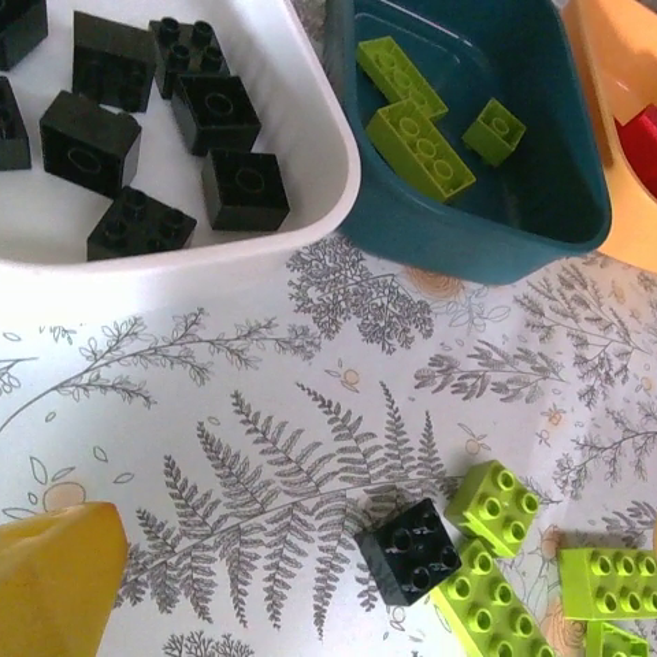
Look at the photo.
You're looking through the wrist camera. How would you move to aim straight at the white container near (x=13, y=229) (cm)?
14.7cm to the left and 1.6cm up
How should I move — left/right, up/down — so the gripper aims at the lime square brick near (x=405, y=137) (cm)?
1.3cm to the right and 3.7cm up
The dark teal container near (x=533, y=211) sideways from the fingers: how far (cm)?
9.7cm to the right
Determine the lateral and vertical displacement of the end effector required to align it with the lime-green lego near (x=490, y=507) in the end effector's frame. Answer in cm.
4.8cm to the right and 10.5cm down
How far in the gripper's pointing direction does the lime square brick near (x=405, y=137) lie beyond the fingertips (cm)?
around 25.6cm
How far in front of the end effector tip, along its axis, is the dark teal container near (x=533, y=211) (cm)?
around 27.4cm
